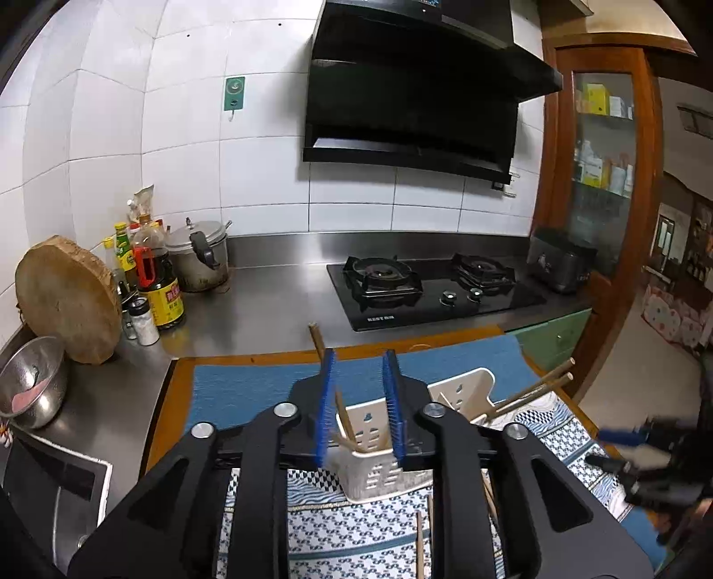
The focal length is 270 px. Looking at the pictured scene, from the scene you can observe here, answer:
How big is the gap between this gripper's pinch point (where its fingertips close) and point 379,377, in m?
0.364

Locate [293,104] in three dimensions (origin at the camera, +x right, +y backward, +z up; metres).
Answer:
(-0.229, -0.774, 0.634)

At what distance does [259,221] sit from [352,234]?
351 millimetres

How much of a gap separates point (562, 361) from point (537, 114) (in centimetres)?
125.7

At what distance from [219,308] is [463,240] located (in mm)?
1015

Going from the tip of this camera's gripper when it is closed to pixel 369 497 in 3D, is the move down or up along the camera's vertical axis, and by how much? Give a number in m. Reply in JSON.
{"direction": "down", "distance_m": 0.227}

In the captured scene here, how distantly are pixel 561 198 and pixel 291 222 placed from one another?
1314 mm

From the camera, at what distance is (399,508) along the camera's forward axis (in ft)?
0.855

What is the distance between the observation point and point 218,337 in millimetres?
580

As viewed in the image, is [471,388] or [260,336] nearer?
[471,388]

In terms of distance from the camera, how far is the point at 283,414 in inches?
2.93

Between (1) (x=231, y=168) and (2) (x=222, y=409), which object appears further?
(1) (x=231, y=168)

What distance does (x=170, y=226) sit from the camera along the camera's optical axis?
78.7 centimetres

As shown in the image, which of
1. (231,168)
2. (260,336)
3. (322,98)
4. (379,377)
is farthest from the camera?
(231,168)

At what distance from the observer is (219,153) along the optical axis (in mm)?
782

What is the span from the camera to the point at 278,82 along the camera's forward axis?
721 millimetres

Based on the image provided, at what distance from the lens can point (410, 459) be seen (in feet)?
0.211

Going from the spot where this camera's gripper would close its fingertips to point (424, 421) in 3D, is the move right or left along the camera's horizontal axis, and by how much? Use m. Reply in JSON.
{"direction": "right", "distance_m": 0.019}

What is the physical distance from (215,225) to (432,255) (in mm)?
866

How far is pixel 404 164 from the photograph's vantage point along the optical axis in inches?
36.31

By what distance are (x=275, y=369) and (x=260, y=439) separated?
435 mm

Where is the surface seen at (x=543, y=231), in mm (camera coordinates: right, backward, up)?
(787, -971, 242)

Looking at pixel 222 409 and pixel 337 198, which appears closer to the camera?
pixel 222 409

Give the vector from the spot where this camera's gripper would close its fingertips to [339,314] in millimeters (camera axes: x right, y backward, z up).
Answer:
(-54, -592, -35)

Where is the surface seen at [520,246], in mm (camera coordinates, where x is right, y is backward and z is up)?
(855, -1277, 220)

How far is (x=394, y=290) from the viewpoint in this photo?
82.6cm

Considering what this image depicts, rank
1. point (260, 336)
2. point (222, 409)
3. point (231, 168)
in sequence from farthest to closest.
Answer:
point (231, 168) → point (260, 336) → point (222, 409)
